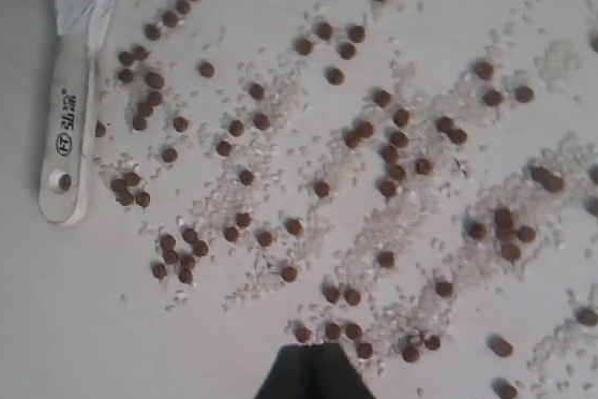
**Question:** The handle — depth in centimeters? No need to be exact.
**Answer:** Approximately 28 centimeters.

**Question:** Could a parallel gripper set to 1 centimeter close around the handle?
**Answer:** no

